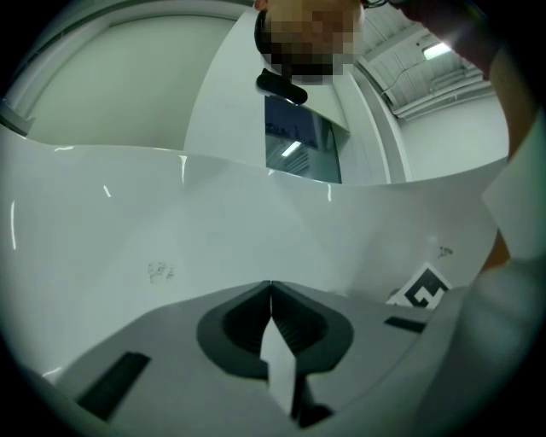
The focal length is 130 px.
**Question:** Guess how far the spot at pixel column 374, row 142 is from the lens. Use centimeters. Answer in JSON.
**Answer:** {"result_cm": 67.0}

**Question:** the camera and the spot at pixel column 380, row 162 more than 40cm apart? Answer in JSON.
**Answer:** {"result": true}

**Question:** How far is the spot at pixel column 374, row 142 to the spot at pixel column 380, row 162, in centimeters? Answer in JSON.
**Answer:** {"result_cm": 14.8}

